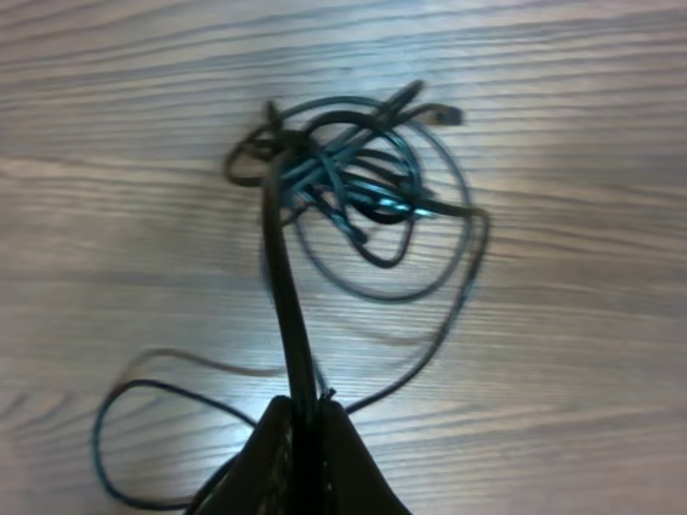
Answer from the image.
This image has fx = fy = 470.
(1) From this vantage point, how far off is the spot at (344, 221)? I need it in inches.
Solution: 11.8 inches
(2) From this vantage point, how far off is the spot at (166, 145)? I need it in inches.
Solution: 10.9 inches
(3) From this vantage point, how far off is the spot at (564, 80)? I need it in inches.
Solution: 11.5 inches
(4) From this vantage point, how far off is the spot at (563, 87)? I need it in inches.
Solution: 11.6 inches
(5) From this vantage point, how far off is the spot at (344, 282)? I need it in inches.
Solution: 12.2 inches
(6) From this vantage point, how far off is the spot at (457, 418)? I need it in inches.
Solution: 13.6 inches
